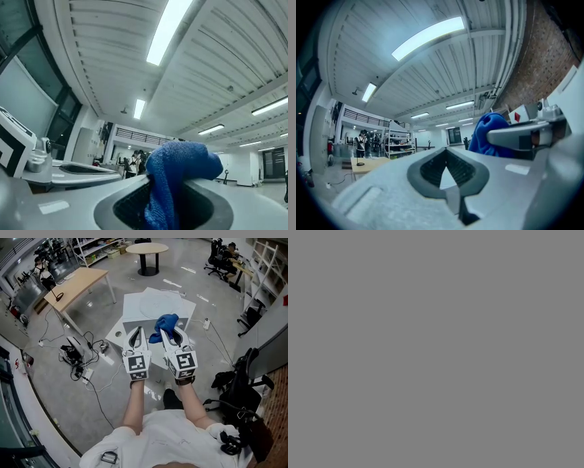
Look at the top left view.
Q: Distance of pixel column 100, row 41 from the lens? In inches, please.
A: About 57.7 in from the camera.
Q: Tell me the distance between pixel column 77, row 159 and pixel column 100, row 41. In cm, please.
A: ~283.2 cm
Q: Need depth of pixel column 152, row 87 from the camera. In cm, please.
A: Estimated at 221.5 cm.
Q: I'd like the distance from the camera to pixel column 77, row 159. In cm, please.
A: That's 252.3 cm.
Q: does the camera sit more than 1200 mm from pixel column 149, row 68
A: yes
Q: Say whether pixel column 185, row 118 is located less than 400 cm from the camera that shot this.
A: yes
